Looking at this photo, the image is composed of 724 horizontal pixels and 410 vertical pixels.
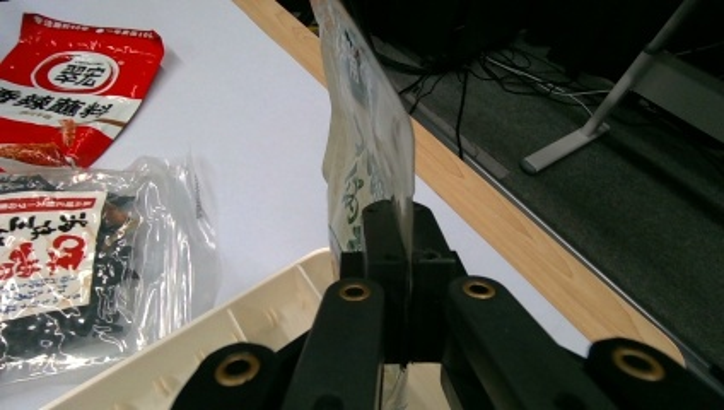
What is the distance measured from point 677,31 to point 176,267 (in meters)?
1.525

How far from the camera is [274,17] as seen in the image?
21.86 inches

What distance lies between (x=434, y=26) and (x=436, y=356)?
1.650 m

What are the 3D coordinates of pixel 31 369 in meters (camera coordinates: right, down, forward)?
(-0.201, 0.100, 0.225)

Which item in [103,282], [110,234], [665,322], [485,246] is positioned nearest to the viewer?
[103,282]

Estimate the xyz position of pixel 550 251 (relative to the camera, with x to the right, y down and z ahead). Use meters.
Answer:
(0.185, 0.046, 0.361)

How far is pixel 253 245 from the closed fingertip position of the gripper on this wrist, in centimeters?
21.8

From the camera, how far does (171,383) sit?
0.228 meters

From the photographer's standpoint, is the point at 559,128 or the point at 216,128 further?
the point at 559,128

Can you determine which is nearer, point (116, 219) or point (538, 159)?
point (116, 219)

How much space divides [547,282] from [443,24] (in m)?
1.412

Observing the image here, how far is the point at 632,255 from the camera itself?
47.53 inches

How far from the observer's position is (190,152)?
356 mm

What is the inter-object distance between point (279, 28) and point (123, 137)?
0.287m

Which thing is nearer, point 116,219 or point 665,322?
point 116,219

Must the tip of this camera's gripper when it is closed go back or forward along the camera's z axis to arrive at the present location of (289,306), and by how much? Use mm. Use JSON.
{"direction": "forward", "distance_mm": 152}

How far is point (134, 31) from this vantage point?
1.398 ft

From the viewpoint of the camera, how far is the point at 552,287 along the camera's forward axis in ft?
1.103

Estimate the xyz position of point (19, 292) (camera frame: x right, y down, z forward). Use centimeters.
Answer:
(-22.2, 5.7, 24.0)

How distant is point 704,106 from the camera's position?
122.0cm

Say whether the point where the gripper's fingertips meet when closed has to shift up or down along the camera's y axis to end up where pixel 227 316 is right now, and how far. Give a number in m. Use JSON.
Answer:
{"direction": "down", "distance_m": 0.061}

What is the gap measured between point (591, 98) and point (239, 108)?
181.0cm

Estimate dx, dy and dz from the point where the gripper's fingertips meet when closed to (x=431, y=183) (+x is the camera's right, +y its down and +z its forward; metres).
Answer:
(0.064, -0.029, 0.279)

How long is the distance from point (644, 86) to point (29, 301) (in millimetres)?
1678

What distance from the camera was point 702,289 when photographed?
115.6 centimetres

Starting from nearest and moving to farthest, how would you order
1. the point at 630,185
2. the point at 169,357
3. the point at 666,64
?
the point at 169,357 < the point at 666,64 < the point at 630,185

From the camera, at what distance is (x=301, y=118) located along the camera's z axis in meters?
0.404
